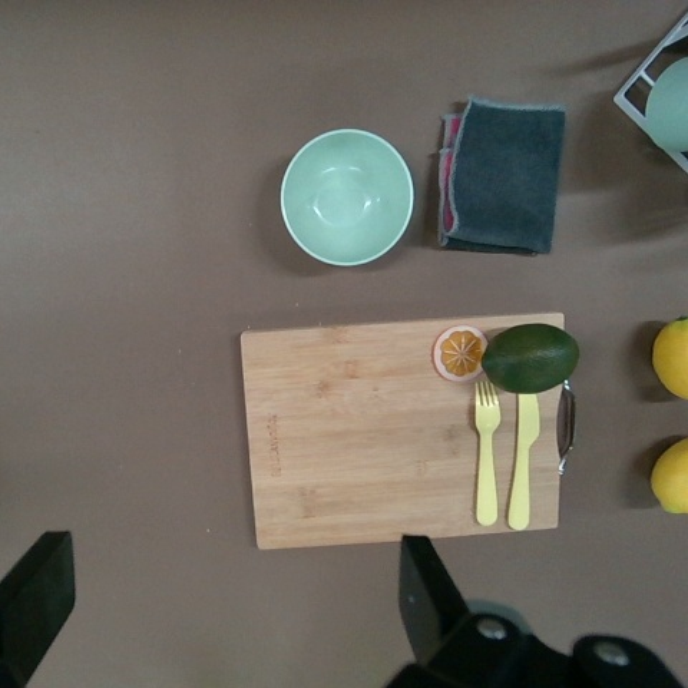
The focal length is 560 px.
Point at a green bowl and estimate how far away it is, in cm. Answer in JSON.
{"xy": [347, 185], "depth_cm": 53.4}
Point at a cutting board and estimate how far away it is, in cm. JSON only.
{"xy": [366, 440], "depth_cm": 58.0}
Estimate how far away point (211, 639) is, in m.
0.631
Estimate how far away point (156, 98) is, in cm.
53.5
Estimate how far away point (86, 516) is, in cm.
60.5
